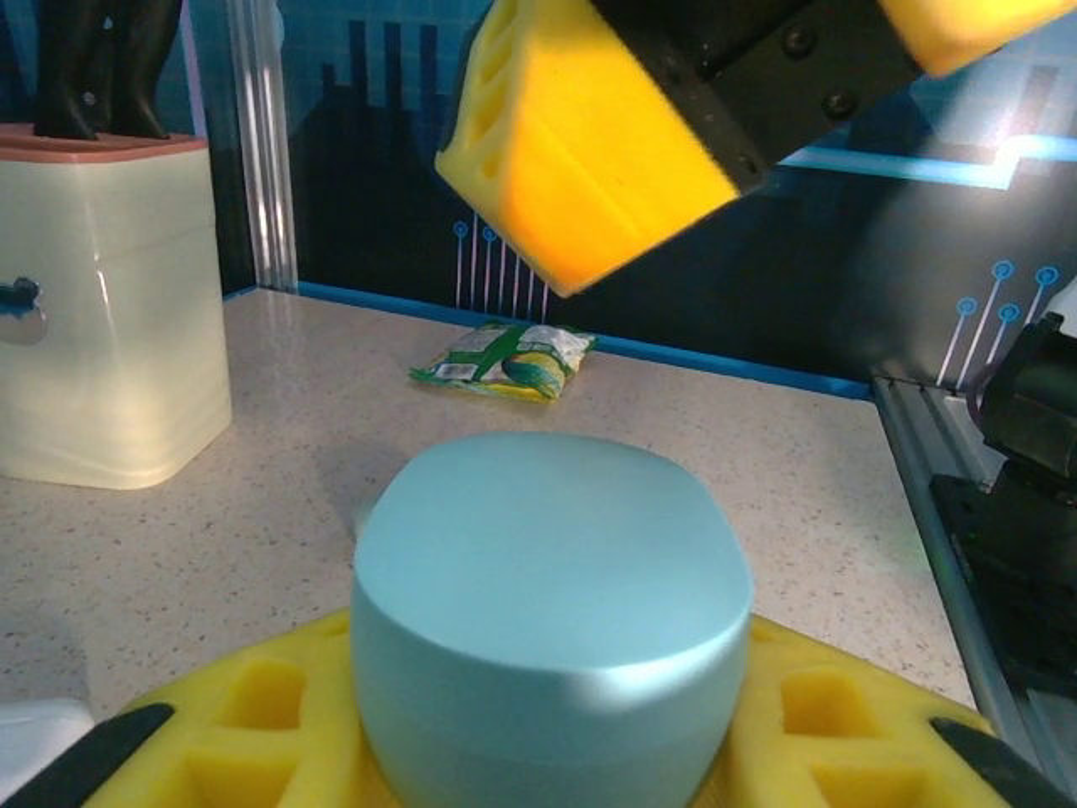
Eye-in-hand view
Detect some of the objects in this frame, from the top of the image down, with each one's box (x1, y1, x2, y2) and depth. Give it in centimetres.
white plastic object: [0, 126, 232, 490]; 37.7 cm
green snack bag: [411, 322, 596, 401]; 56.8 cm

